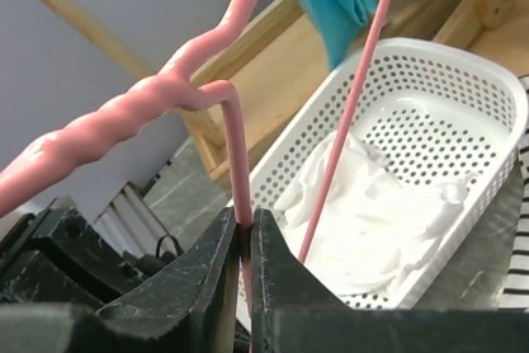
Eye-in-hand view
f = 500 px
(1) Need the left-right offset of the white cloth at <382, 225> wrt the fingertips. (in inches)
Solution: right: 4.9 inches
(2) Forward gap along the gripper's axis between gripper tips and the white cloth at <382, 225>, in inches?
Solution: approx. 7.6 inches
